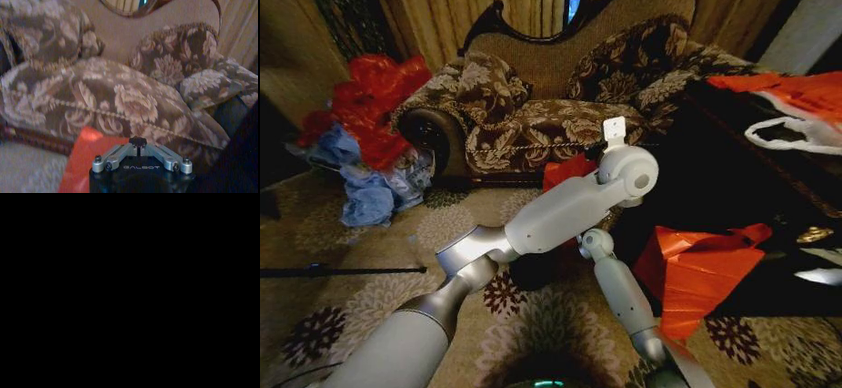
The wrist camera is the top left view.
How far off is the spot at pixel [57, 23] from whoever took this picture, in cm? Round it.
about 74 centimeters
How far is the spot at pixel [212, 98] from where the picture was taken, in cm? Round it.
about 90 centimeters
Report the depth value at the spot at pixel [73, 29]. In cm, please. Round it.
about 86 centimeters
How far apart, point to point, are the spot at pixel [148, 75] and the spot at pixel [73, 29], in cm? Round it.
about 65 centimeters
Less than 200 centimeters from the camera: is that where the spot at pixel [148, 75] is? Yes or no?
yes
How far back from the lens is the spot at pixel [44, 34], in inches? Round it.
about 27 inches
